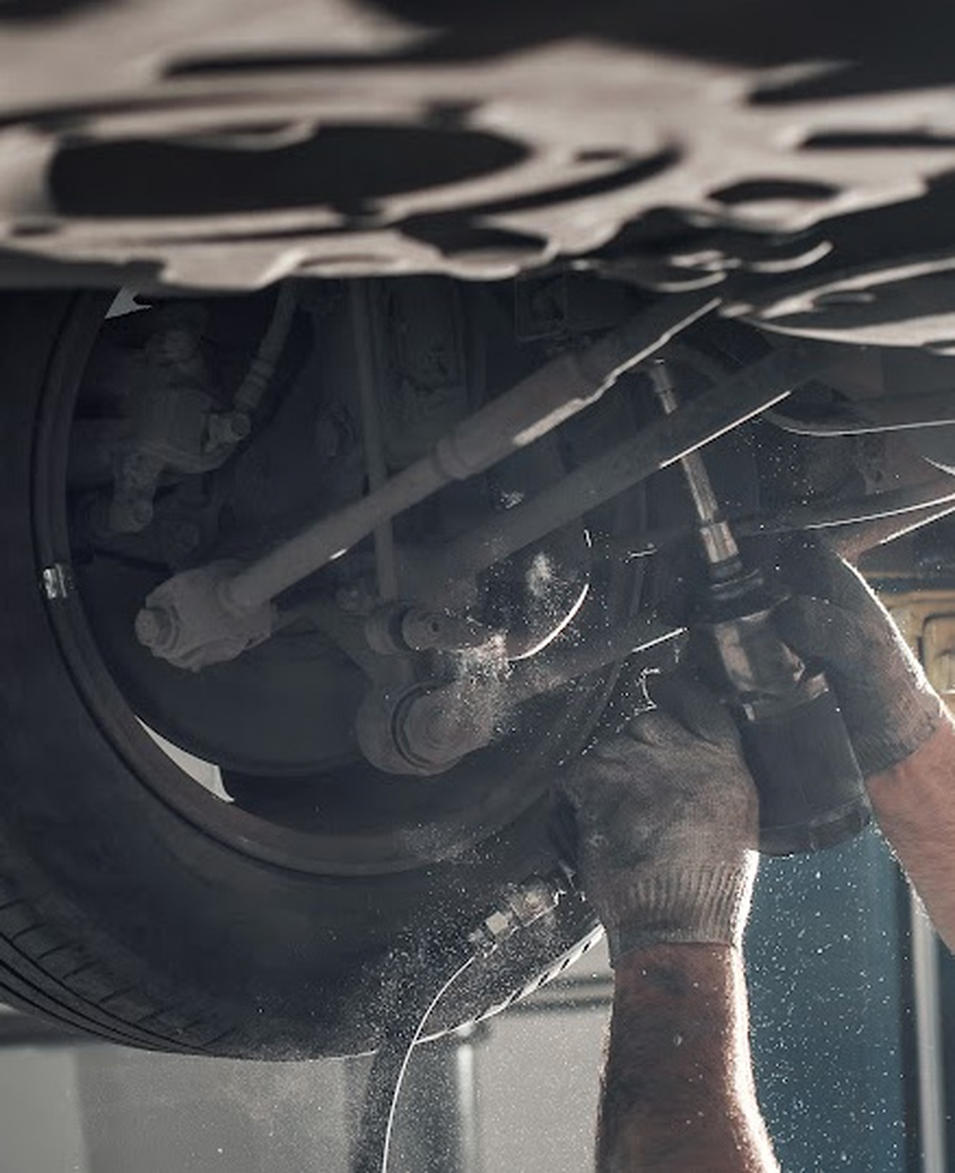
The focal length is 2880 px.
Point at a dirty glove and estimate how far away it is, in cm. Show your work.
Position in the image: (668, 825)
Opposite edges: (661, 942), (672, 679)
Span in pixels = sqrt((672 - 661)**2 + (942 - 679)**2) = 263 px
Physical span ~ 16.4 cm
Distance from the camera = focal length * physical span / span in pixels = 2880 * 16.4 / 263 = 179.6 cm
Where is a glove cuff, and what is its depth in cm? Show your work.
Position in the image: (683, 910)
Opposite edges: (607, 932), (751, 888)
Span in pixels = sqrt((751 - 607)**2 + (932 - 888)**2) = 151 px
Physical span ~ 9.3 cm
Distance from the camera = focal length * physical span / span in pixels = 2880 * 9.3 / 151 = 177.4 cm
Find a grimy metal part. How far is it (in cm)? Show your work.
Position in the image: (421, 480)
Opposite edges: (155, 650), (709, 297)
Span in pixels = sqrt((709 - 155)**2 + (650 - 297)**2) = 657 px
Physical span ~ 34.6 cm
Distance from the camera = focal length * physical span / span in pixels = 2880 * 34.6 / 657 = 151.7 cm
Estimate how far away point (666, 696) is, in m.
1.846
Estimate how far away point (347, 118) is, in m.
1.110
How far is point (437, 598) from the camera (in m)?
1.693
